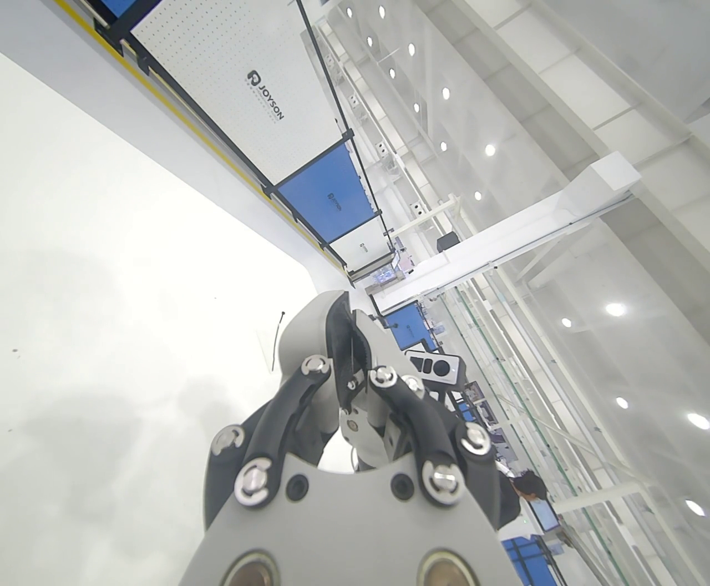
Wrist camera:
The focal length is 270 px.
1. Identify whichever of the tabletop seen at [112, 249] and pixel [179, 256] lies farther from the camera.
pixel [179, 256]
